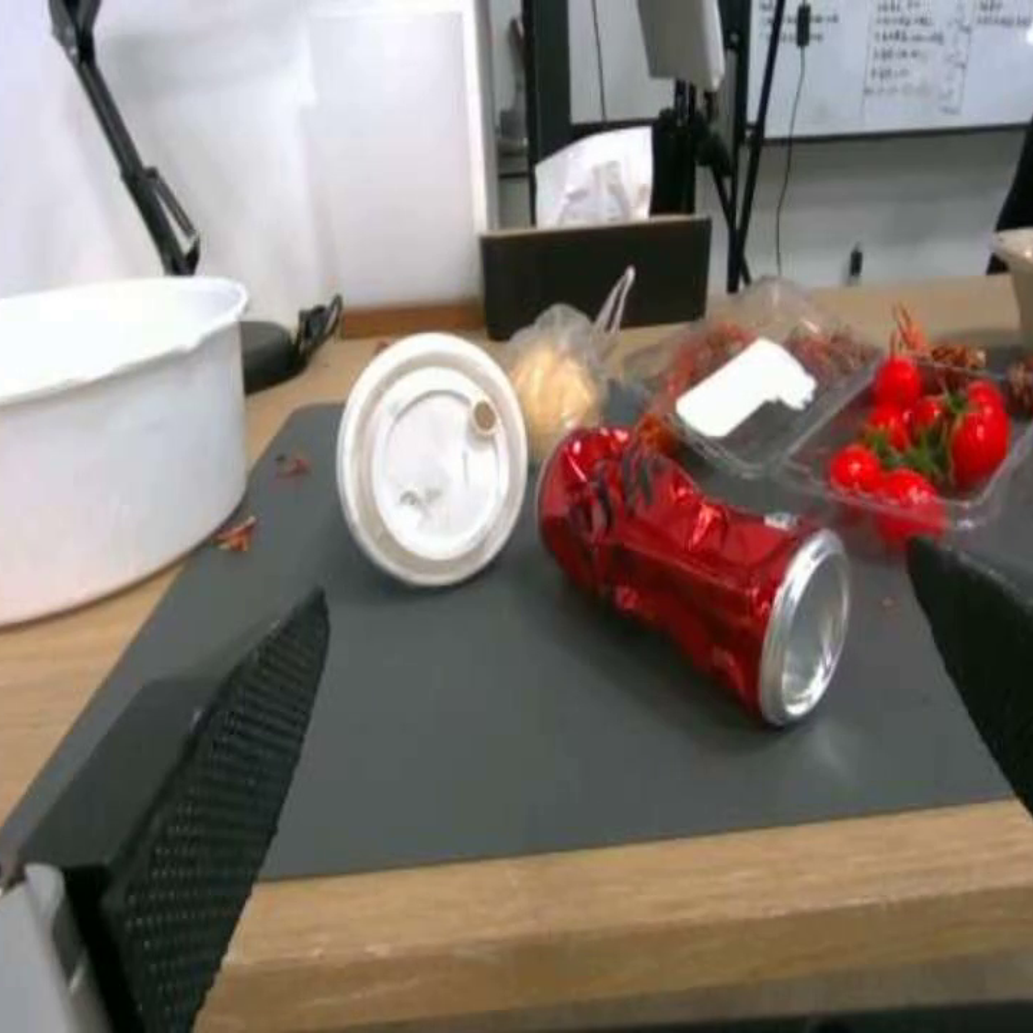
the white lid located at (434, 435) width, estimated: 0.087 meters.
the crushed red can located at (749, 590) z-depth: 0.237 meters.
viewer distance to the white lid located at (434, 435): 0.322 meters.
